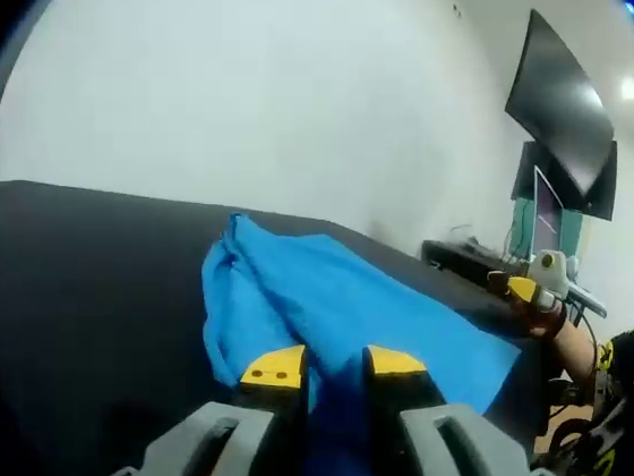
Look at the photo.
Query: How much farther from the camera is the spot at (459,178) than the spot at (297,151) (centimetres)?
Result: 57 cm
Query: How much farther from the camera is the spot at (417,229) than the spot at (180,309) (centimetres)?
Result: 102 cm
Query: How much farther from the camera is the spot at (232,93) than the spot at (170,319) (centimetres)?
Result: 36 cm
